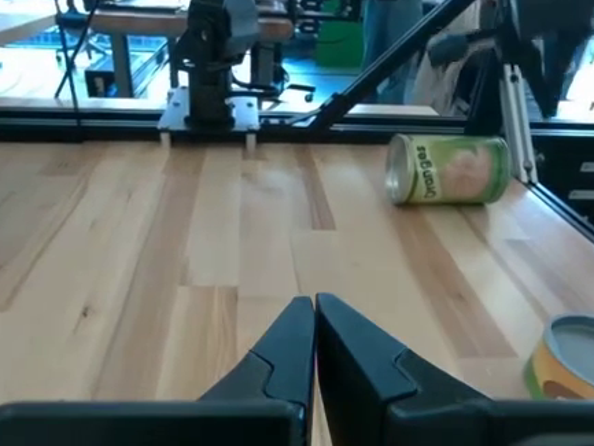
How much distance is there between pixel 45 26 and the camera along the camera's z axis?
44.3 centimetres

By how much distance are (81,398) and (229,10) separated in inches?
17.14

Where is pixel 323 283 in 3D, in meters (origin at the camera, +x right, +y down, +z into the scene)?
(0.019, 0.045, 0.333)

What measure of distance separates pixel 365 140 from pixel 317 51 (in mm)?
3180

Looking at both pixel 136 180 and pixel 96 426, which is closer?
pixel 96 426

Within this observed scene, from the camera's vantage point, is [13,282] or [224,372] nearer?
[224,372]

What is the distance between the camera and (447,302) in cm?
32.5

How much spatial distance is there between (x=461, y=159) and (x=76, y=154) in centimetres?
41.9

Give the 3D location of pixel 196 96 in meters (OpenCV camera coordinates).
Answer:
(-0.125, -0.157, 0.551)

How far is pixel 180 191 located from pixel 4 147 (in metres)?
0.249

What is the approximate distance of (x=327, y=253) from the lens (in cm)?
36.8

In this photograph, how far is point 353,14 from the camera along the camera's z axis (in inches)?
70.70

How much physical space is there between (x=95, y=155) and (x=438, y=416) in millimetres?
534

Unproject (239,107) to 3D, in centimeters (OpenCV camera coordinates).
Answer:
(-7.9, -15.6, 60.4)

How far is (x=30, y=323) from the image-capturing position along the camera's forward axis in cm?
27.3

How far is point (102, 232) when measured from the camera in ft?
1.214

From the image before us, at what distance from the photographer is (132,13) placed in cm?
153.7

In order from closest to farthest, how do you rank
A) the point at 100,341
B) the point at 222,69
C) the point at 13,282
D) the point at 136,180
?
1. the point at 100,341
2. the point at 13,282
3. the point at 136,180
4. the point at 222,69

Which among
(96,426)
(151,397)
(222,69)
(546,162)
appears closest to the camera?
(96,426)

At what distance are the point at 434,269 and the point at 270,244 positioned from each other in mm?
133

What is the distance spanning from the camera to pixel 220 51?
20.48 inches

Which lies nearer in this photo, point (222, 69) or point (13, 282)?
point (13, 282)

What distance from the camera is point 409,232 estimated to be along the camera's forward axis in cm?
40.6
